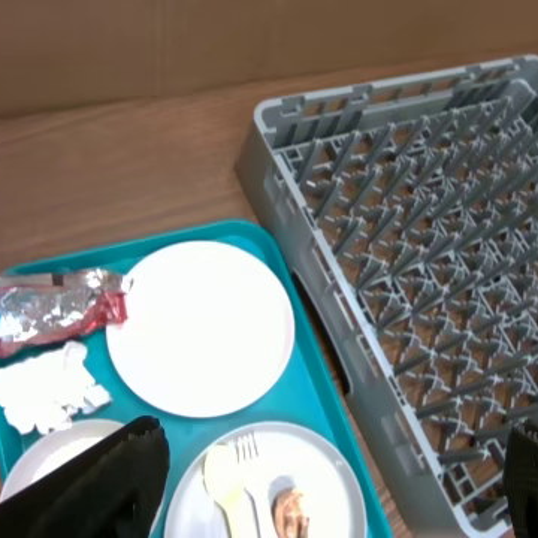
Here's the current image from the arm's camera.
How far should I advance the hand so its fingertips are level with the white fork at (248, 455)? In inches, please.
Close to 10.7 inches.
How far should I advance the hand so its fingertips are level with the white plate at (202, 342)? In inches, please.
Close to 13.7 inches.
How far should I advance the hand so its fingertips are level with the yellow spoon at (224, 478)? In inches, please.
Close to 9.8 inches.
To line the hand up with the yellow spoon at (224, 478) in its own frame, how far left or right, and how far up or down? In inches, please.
Go 4.1 inches to the left and 11.9 inches down.
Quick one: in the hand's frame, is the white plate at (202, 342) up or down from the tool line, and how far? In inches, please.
The TCP, moving up or down in the gripper's frame to center on the white plate at (202, 342), needs to go 8.6 inches down.
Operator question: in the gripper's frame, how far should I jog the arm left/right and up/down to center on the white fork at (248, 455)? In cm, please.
The in-plane displacement from the gripper axis to the white fork at (248, 455) amounts to 8.6 centimetres to the left and 29.6 centimetres down.
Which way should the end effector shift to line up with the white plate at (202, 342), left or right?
Left, as far as I can tell.
